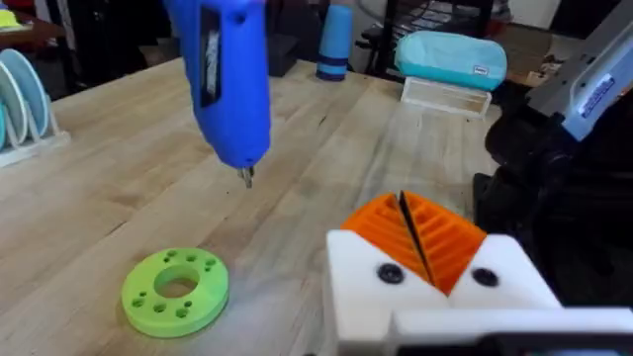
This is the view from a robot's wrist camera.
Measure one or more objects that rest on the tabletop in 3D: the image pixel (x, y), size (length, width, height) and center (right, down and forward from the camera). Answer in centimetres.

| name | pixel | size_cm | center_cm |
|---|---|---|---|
| green plastic disc | [151, 313] | [8.6, 8.4, 2.0] | [-12.4, 10.3, 32.1] |

